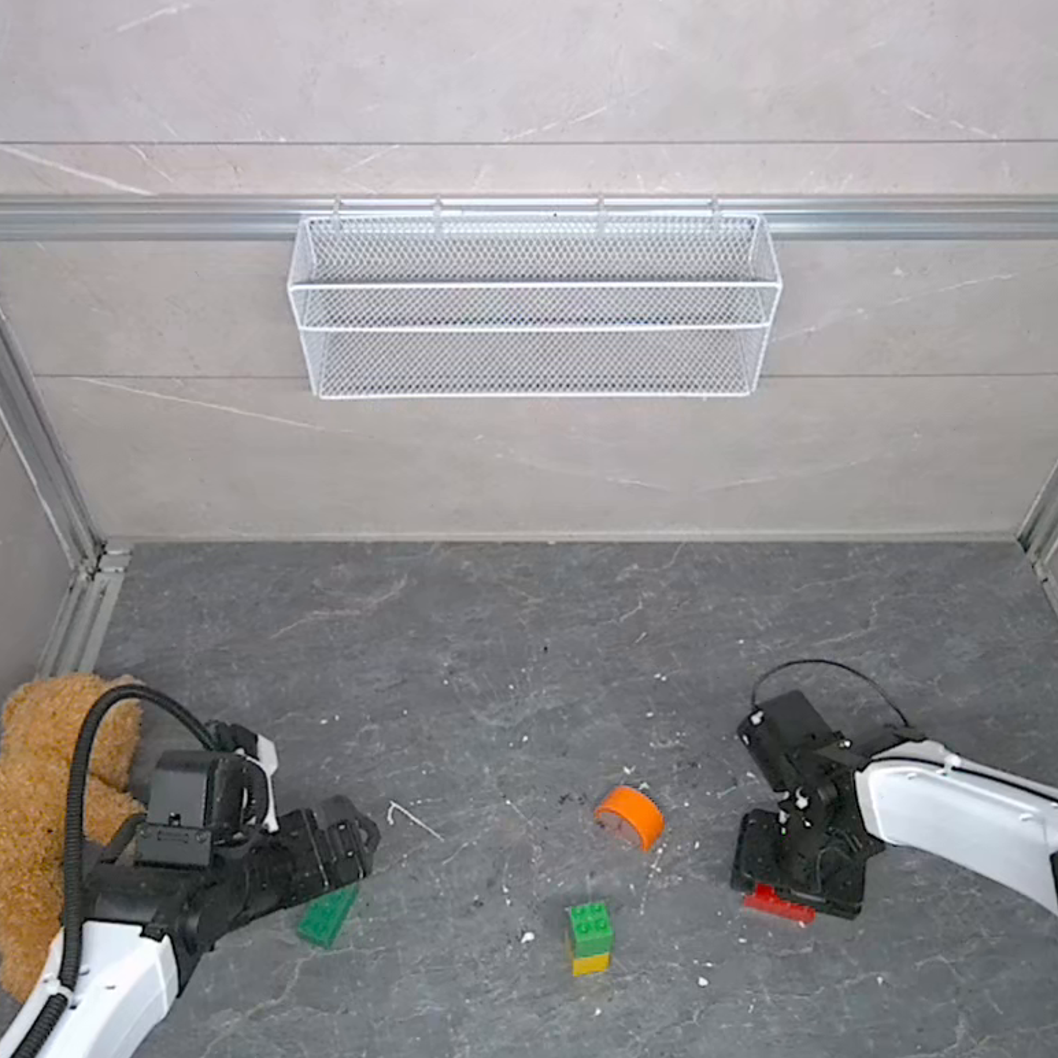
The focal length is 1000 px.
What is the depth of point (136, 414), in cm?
112.6
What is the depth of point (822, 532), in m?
1.262
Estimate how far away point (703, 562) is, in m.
1.218
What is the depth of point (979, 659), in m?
1.128
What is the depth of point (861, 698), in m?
1.091
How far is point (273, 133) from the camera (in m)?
0.891
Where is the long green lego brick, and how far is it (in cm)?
(322, 920), 90.7 cm
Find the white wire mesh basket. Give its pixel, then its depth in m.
(374, 322), 0.956 m
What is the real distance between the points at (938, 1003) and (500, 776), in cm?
45.1
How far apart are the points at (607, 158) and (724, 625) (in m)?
0.516
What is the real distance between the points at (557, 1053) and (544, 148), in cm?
79.0
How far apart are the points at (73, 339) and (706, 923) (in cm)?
87.4
